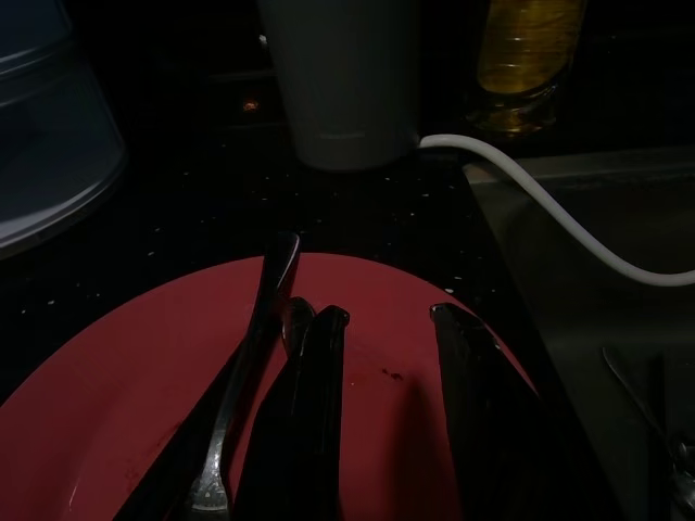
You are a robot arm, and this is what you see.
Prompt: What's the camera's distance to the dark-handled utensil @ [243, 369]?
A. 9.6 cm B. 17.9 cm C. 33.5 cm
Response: B

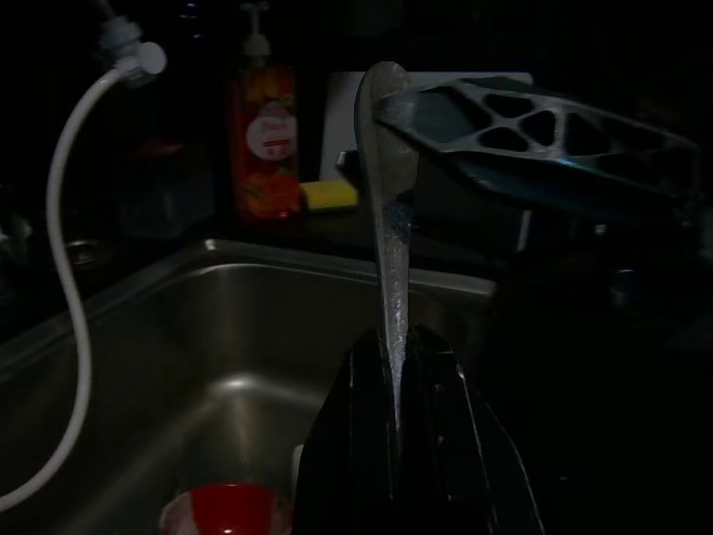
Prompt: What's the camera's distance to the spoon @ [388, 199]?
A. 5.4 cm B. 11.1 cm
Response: B

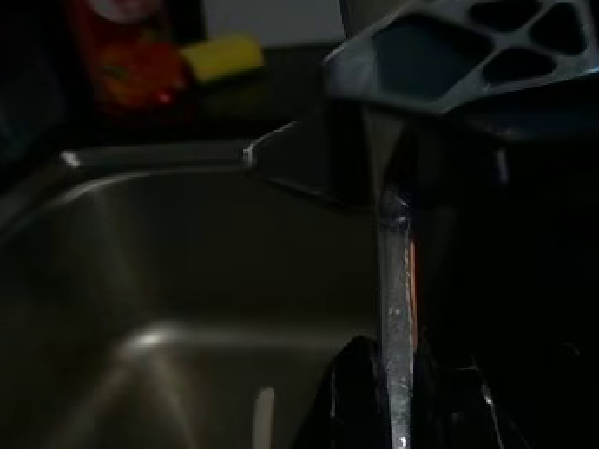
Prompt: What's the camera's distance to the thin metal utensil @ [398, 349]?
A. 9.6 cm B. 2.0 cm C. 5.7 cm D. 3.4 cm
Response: A

